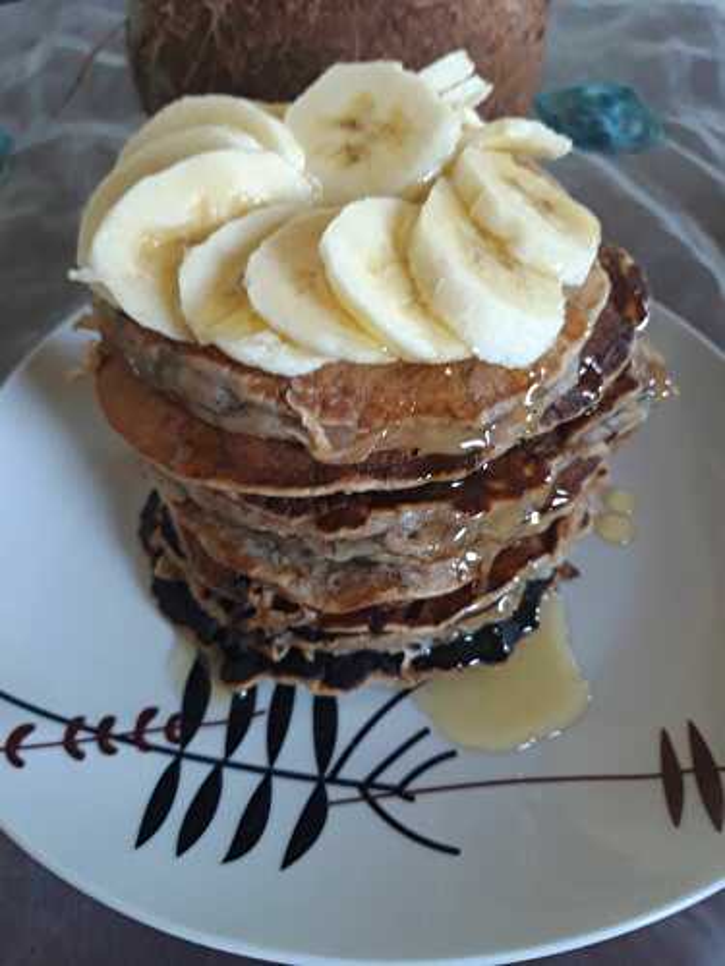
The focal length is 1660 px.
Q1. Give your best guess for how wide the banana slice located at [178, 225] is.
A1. 0.028 meters

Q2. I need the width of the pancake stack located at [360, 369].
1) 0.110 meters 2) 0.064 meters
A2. 1) 0.110 meters

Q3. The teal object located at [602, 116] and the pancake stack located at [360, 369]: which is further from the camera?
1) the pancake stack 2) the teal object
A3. 2) the teal object

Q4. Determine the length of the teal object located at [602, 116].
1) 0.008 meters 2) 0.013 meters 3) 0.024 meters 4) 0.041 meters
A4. 4) 0.041 meters

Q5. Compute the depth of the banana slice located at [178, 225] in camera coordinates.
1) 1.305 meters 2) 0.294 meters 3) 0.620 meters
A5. 2) 0.294 meters

